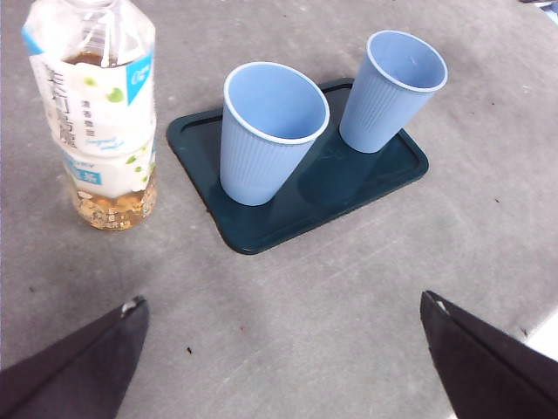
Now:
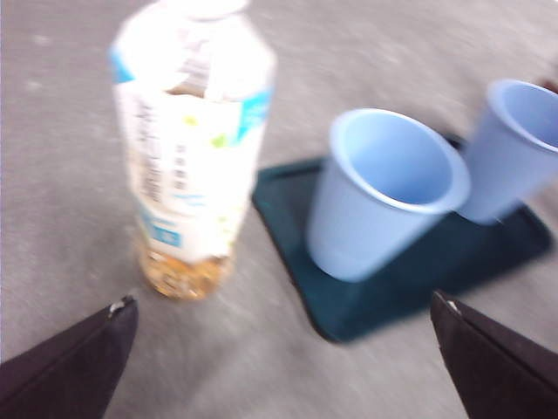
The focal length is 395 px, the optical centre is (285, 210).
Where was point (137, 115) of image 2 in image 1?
[50, 80]
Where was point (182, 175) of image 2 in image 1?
[90, 124]
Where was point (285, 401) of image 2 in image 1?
[204, 298]
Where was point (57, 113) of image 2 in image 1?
out of view
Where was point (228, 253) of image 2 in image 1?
[145, 188]
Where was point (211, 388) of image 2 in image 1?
[144, 293]
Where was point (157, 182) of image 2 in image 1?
[71, 131]
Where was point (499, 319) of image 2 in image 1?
[376, 226]
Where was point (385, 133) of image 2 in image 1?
[271, 82]
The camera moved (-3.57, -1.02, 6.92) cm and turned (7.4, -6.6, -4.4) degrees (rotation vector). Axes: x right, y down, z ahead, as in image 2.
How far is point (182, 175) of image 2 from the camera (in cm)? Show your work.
In image 1: (90, 124)
Lens distortion: small
Without the rotation = (90, 124) rotated by (-7.4, 6.6, 4.4) degrees = (152, 167)
Shift in x = 152 - 182 = -30 px
Pixels from centre = 152 - 285 = -133 px
Depth = (focal length * move right - pixels from centre * move ahead) / shift = (395 * (-3.57) - (-133) * 6.92) / (-30) = (-1410.15 - (-920.36)) / (-30) = -489.79 / (-30) = 16.3 cm
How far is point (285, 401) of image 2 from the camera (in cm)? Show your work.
In image 1: (204, 298)
Lens distortion: small
Without the rotation = (204, 298) rotated by (-7.4, 6.6, 4.4) degrees = (240, 346)
Shift in y = 346 - 401 = -55 px
Pixels from centre = 346 - 210 = 136 px
Depth = (focal length * move down - pixels from centre * move ahead) / shift = (395 * (-1.02) - 136 * 6.92) / (-55) = (-402.9 - 941.12) / (-55) = -1344.02 / (-55) = 24.4 cm
